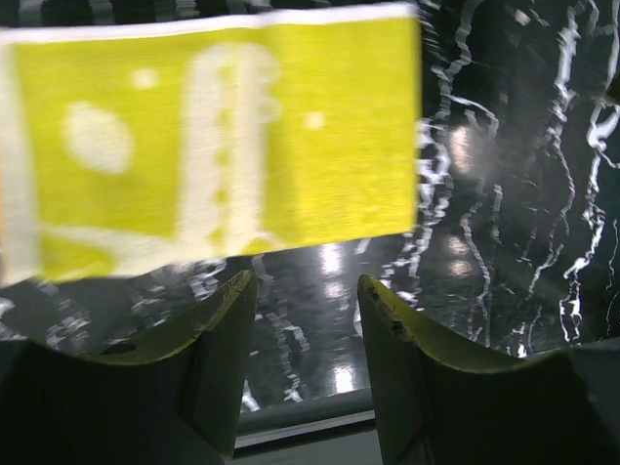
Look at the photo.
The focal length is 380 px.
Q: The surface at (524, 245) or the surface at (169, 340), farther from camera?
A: surface at (524, 245)
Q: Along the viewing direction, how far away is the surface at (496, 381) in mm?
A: 44
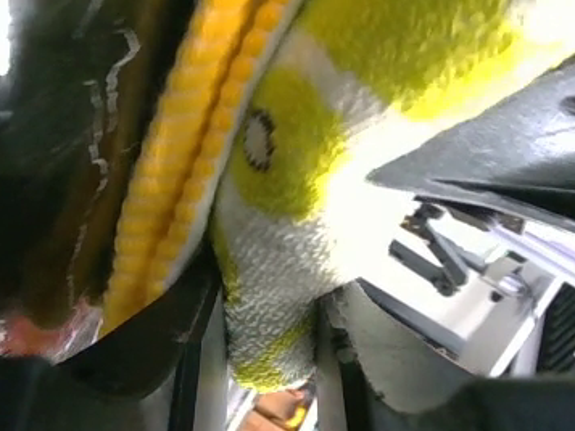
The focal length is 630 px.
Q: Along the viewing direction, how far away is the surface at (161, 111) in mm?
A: 95
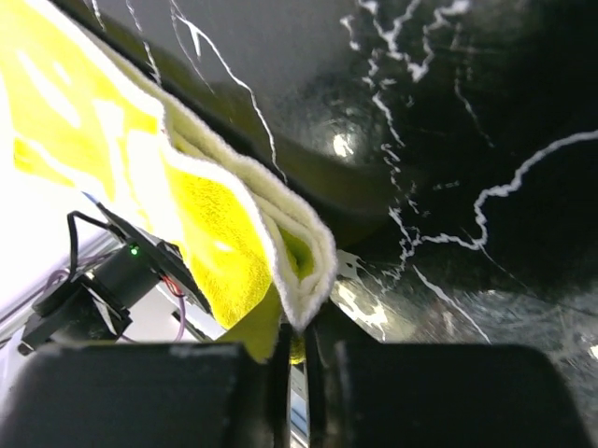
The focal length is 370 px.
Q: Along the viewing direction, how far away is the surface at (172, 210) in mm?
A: 156
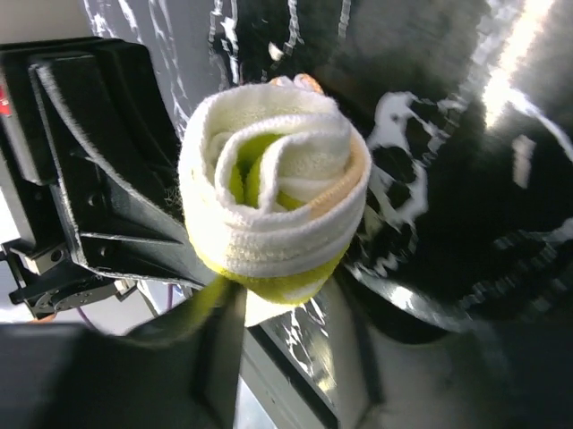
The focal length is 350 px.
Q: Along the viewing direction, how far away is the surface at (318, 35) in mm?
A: 110
